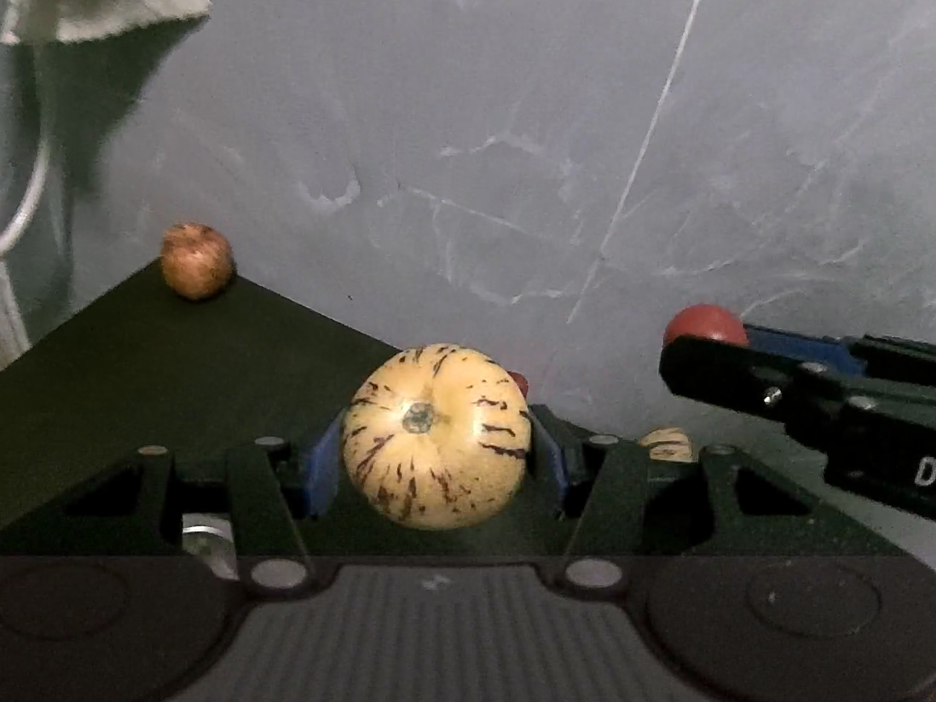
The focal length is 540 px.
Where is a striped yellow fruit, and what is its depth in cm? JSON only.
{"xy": [436, 431], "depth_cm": 13.2}
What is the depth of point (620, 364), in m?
0.386
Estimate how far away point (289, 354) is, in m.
0.415
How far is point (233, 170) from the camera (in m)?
0.422
